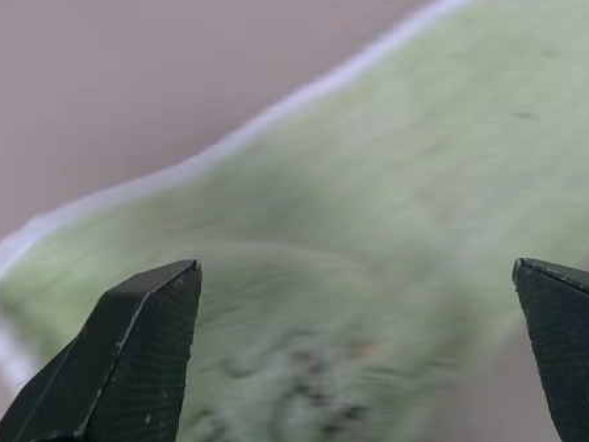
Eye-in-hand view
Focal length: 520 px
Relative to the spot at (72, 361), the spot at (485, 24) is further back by 17 cm.
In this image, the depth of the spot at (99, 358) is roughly 7 cm.
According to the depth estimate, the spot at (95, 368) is 6 cm from the camera.
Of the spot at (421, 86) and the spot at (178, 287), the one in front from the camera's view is the spot at (178, 287).
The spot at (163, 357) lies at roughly 8 cm from the camera.
